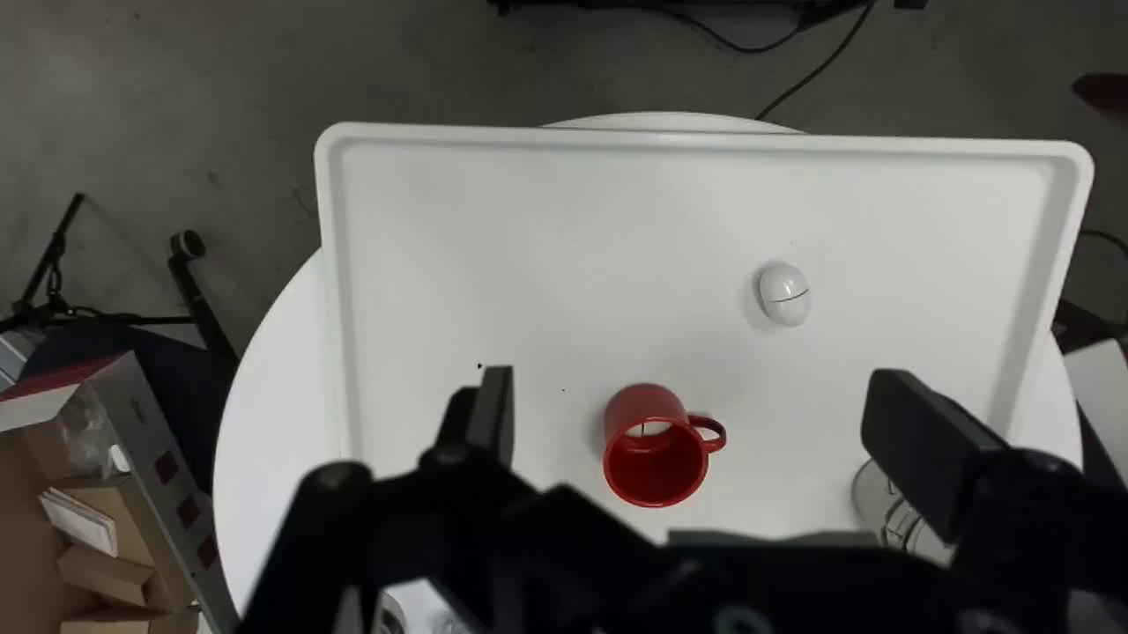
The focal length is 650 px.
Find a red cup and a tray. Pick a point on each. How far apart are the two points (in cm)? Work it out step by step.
Red cup: pixel (649, 406), depth ≈ 60.2 cm
Tray: pixel (692, 384), depth ≈ 62.9 cm
Difference in the image plane ≈ 4.9 cm
Depth difference = 62.9 − 60.2 = 2.7 cm
Straight-line distance = √(difference in the image plane² + depth difference²) = √(4.9² + 2.7²) = 5.6 cm
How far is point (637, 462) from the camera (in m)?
0.634
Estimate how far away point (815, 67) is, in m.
1.309
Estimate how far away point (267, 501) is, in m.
0.705
